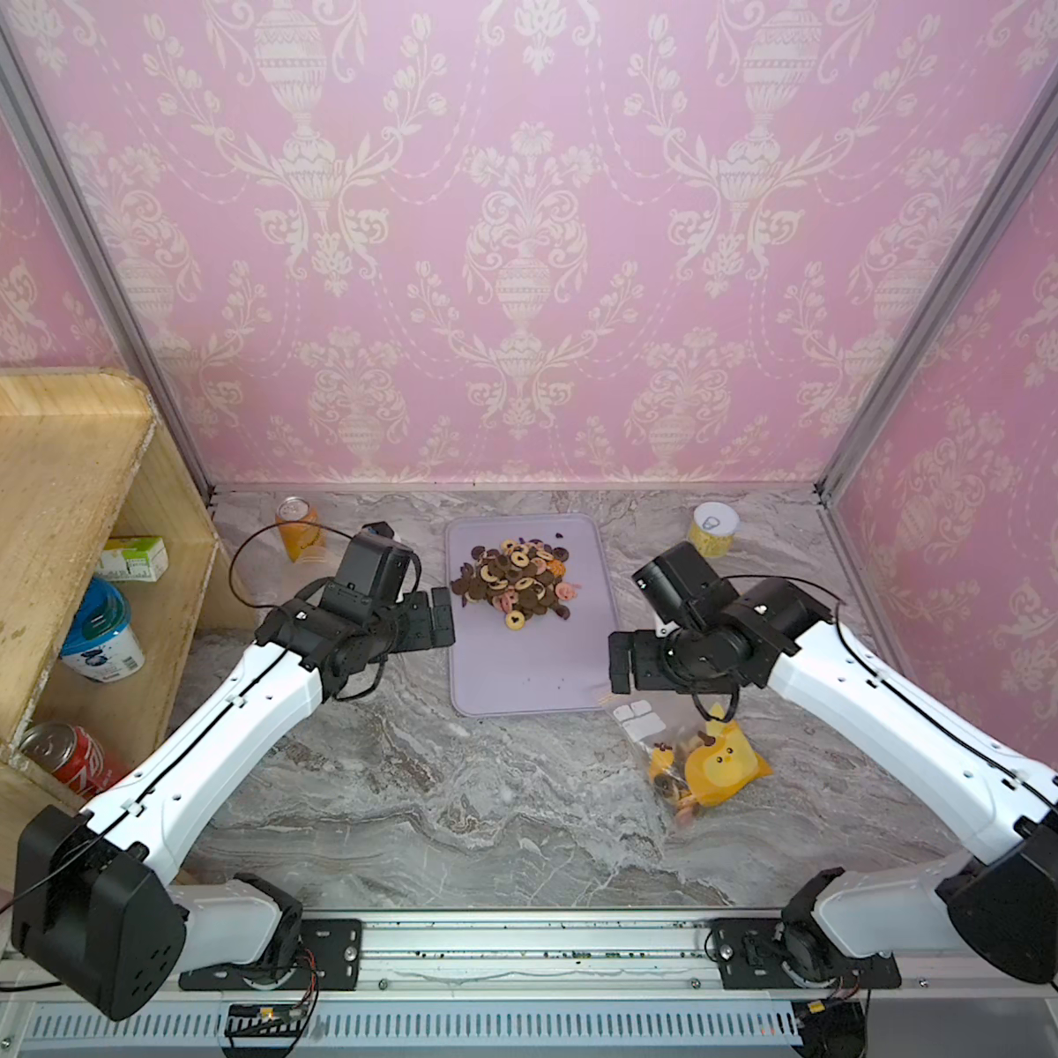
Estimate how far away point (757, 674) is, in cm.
53.9
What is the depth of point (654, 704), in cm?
90.7
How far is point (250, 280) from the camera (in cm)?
95.3
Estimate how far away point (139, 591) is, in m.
0.824
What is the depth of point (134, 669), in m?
0.741
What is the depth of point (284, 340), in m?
1.029
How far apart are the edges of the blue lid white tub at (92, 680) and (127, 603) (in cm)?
10.2
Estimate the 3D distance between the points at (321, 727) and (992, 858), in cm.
76.0
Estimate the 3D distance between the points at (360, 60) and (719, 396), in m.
0.714
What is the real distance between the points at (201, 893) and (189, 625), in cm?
33.1
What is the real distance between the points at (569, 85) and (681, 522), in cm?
68.8
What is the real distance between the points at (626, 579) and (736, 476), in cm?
34.6
